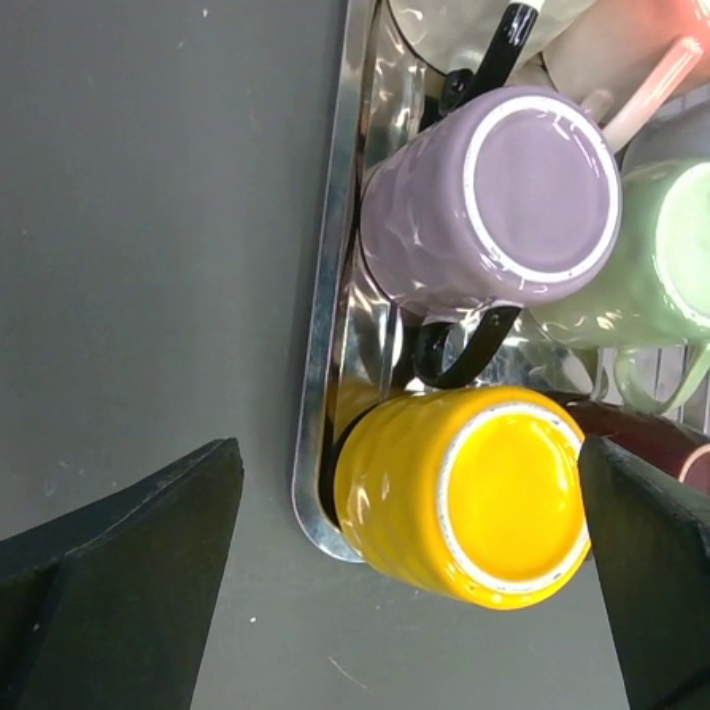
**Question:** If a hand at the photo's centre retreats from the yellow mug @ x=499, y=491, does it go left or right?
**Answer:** Left

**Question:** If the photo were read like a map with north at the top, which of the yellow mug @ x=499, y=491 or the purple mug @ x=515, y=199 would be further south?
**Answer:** The yellow mug

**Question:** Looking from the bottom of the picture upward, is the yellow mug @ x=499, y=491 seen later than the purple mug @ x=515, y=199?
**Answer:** No

